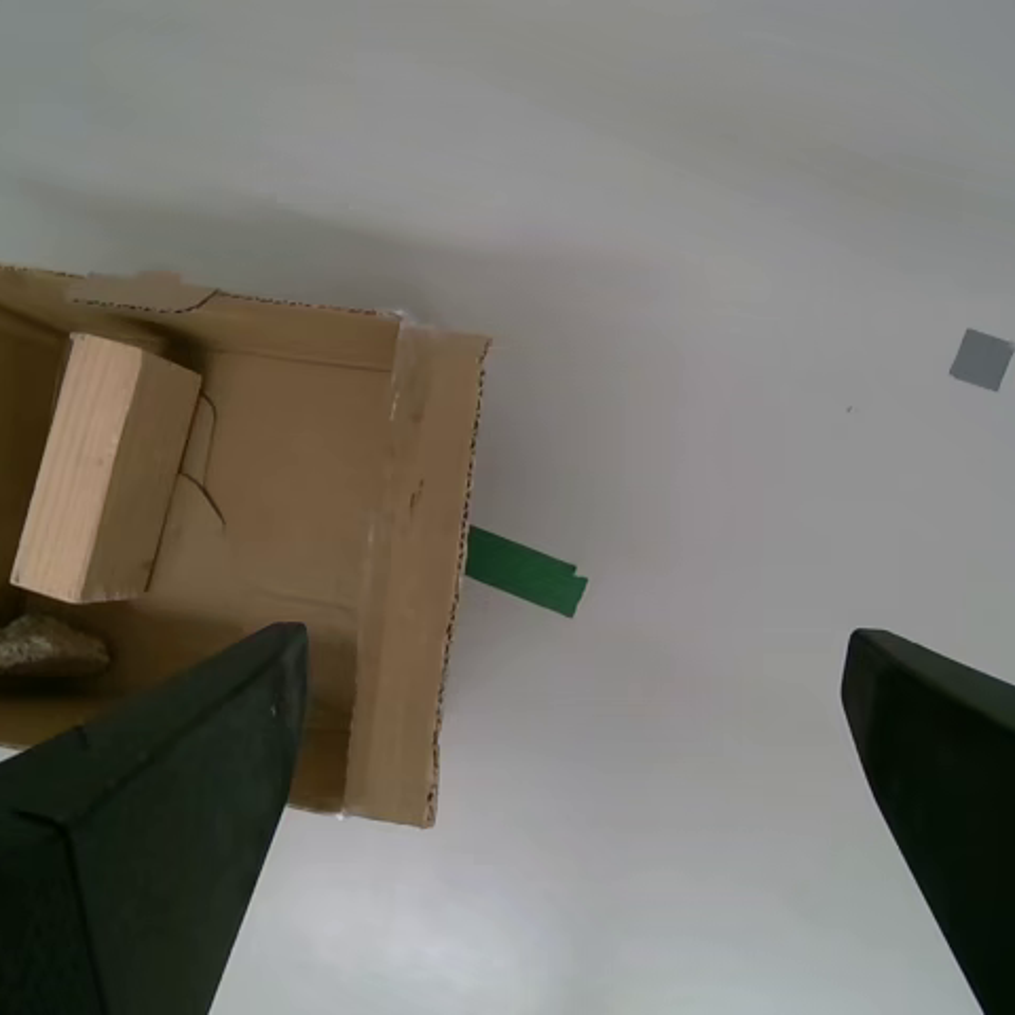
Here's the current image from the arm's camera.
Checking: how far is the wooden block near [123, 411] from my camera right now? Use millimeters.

Maybe 380 mm.

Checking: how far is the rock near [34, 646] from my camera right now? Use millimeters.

Maybe 396 mm.

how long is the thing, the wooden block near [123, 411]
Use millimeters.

Roughly 120 mm at its longest.

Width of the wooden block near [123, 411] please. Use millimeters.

I'd put it at 63 mm.

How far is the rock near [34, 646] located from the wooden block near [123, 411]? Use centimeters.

Estimated: 12.3 cm.

